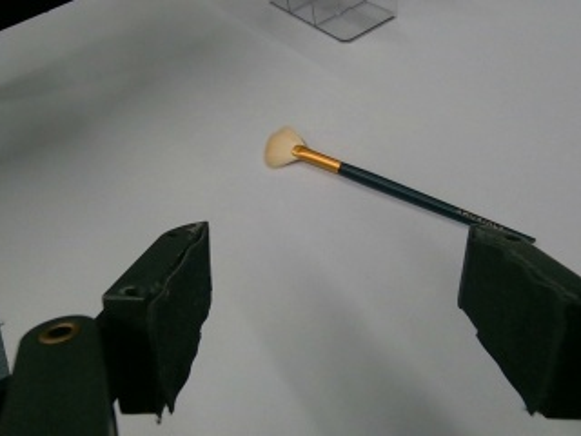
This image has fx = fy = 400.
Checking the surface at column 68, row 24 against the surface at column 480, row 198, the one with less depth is the surface at column 480, row 198.
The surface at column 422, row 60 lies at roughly 29 cm from the camera.
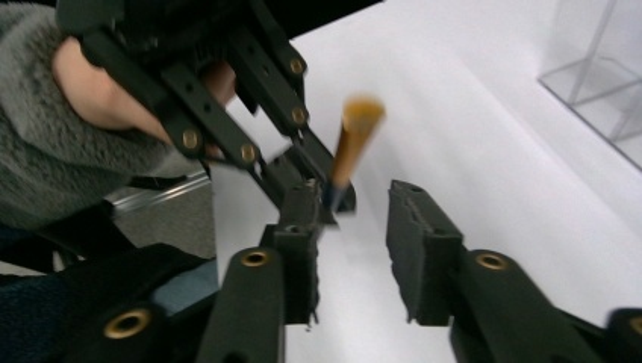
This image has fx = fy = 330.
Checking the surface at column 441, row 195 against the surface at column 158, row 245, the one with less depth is the surface at column 441, row 195.
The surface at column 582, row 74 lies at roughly 23 cm from the camera.
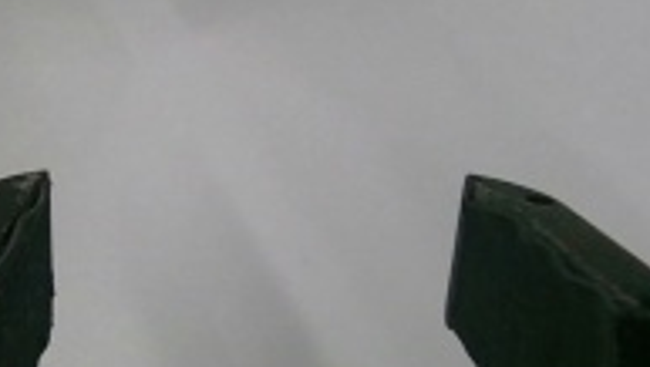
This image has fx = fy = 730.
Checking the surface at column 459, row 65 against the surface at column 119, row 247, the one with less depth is the surface at column 119, row 247.
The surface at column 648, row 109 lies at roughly 23 cm from the camera.
